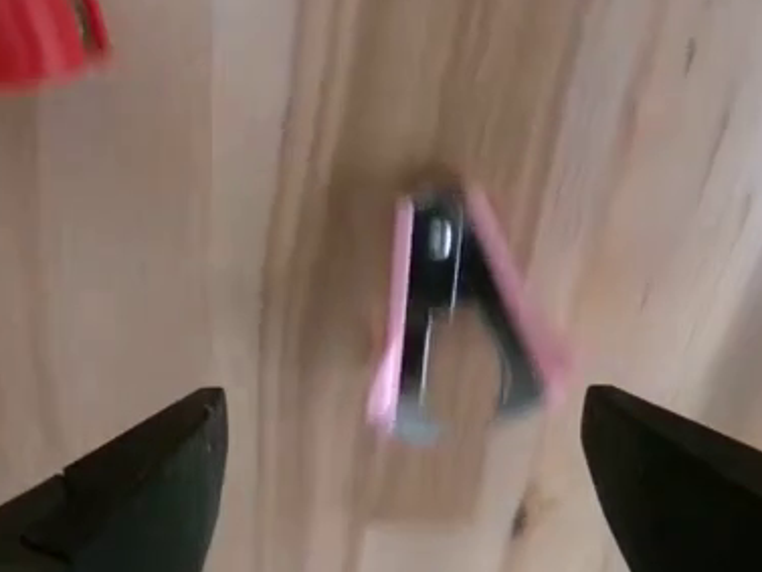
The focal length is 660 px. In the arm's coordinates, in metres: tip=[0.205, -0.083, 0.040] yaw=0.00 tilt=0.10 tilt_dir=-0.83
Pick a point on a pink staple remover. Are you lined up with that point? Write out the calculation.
Pink staple remover: at (451, 261)
Where the gripper would land: (381, 279)
Offset right in the picture ≈ 0.016 m
Offset up in the picture ≈ 0.006 m
Picture right, in the arm's axes = (cos(yaw), sin(yaw)) = (cos(0.00), sin(0.00)) = (1.000, 0.000)
Picture up, in the arm's axes = (-sin(yaw), cos(yaw)) = (0.000, 1.000)
Move = offset right × picture right + offset up × picture up = 0.016 × (1.000, 0.000) + 0.006 × (0.000, 1.000) = (0.016, 0.006) m
Goal = tip + move = (0.205, -0.083) + (0.016, 0.006) = (0.221, -0.077) m
Length of the move = √(0.016² + 0.006²) = 0.017 m
Lined up (within 0.02 m)? 0.017 < 0.02, so yes
